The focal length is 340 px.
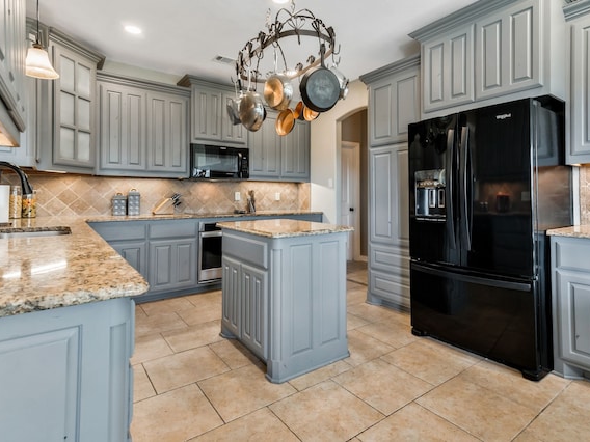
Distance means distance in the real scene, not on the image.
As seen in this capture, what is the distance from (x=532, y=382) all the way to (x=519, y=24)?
2286mm

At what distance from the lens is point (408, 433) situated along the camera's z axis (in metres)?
1.58

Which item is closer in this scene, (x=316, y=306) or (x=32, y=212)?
(x=316, y=306)

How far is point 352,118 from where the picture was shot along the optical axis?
19.7 feet

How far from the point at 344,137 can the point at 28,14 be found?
431 cm

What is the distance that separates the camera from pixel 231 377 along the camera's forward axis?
2.13 metres

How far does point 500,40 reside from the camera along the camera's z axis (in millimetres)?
2357

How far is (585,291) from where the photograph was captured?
195 centimetres

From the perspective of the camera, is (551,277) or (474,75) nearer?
(551,277)

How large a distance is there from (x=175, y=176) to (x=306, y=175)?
1.98 m

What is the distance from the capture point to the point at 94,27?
3.13 meters

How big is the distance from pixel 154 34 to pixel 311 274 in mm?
2750

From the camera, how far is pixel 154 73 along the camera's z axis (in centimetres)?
423

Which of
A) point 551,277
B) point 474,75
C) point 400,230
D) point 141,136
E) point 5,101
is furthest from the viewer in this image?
point 141,136

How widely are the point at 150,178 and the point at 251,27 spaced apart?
219 centimetres

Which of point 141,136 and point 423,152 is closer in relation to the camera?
point 423,152

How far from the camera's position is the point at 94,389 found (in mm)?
792

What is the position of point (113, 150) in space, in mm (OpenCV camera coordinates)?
(-1961, -760, 3795)

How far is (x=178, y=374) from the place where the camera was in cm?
218

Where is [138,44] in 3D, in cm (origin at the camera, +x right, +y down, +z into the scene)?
(-155, -176, 348)

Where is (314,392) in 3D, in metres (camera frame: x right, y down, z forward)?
(0.11, 0.97, 1.94)

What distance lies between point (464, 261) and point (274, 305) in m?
1.34

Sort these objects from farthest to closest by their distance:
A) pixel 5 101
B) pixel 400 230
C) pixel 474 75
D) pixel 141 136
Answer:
pixel 141 136 → pixel 400 230 → pixel 474 75 → pixel 5 101
